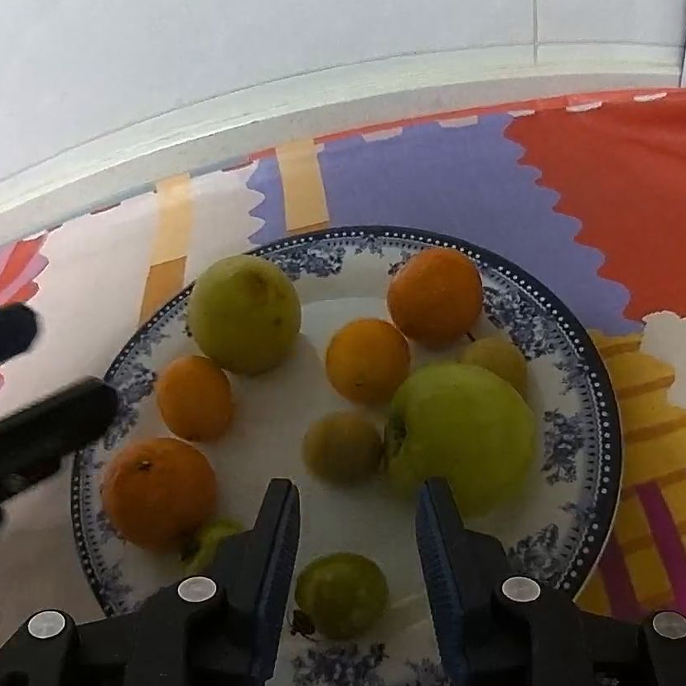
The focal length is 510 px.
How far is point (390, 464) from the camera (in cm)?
15.7
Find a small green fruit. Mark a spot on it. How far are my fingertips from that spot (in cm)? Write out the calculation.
Where the fingertips would meet: pixel (360, 497), depth ~ 12.9 cm
Small green fruit: pixel (246, 314), depth ~ 19.4 cm
Forward = object depth - fingertip depth = 19.4 - 12.9 = 6.5 cm
Right of the fingertips ~ -4.3 cm
Down from the fingertips ~ -5.2 cm
Total distance = sqrt(forward**2 + right**2 + down**2) = sqrt(6.5**2 + (-4.3)**2 + (-5.2)**2) = 9.4 cm
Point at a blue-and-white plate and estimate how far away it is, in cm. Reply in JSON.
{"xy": [388, 673], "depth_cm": 13.0}
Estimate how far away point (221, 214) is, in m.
0.310
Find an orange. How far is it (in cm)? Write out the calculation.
Pixel: (434, 296)
Edge pixels: (404, 264), (470, 330)
Span in the image = sqrt((470 - 404)**2 + (330 - 264)**2) = 93 px
True span ~ 3.6 cm
Distance from the camera = focal length * true span / span in the image = 510 * 3.6 / 93 = 19.7 cm
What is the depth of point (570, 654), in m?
0.061
